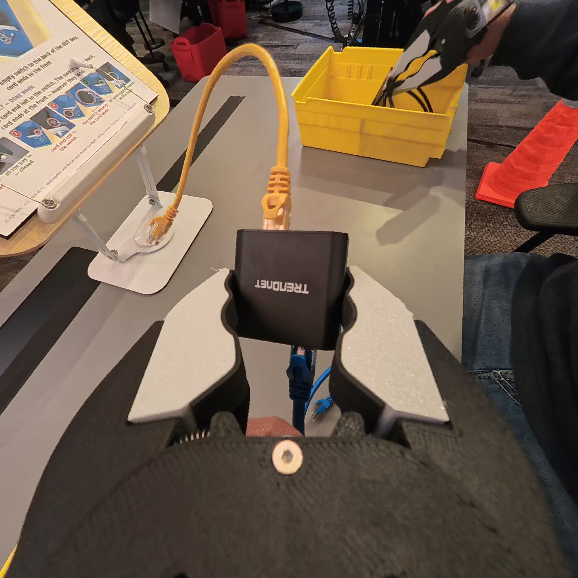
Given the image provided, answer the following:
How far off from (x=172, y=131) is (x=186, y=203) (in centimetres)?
29.6

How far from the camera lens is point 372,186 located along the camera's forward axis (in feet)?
1.538

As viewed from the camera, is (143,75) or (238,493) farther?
(143,75)

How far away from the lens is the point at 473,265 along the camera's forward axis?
41.4cm

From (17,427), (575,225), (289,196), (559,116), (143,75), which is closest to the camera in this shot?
(289,196)

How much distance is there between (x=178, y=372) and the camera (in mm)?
70

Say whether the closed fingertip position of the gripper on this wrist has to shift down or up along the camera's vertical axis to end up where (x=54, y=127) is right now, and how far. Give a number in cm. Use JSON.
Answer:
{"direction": "up", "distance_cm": 18.0}

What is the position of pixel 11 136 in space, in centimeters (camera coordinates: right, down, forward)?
(-30.2, -16.6, 26.4)

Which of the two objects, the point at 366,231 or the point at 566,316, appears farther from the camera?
the point at 366,231

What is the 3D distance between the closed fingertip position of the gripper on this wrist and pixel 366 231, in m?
0.320

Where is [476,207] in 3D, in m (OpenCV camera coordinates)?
(0.999, -0.434, 1.293)

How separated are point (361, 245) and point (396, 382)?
366 millimetres

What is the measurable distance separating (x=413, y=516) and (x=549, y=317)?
14.89 inches

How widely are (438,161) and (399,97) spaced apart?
192 mm

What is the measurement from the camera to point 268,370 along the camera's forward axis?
1.079 feet

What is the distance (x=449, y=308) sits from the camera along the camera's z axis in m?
0.342

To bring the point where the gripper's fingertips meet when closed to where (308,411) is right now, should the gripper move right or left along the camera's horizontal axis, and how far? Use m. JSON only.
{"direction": "right", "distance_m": 0.024}

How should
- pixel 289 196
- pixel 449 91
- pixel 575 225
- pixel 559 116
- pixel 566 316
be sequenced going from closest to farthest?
pixel 289 196
pixel 566 316
pixel 575 225
pixel 449 91
pixel 559 116

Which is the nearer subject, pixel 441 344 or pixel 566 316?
pixel 441 344

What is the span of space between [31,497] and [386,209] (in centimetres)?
63.9

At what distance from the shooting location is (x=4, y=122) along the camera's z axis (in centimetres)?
26.3

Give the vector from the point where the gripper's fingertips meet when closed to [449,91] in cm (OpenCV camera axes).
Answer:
(33.7, -40.4, 36.5)

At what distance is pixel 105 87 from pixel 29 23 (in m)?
0.087

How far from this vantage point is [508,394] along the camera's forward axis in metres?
0.288

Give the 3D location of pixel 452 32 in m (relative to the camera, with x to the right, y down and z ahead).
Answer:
(0.228, -0.358, 0.338)

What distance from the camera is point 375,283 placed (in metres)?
0.110

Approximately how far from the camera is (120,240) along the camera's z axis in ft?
1.533
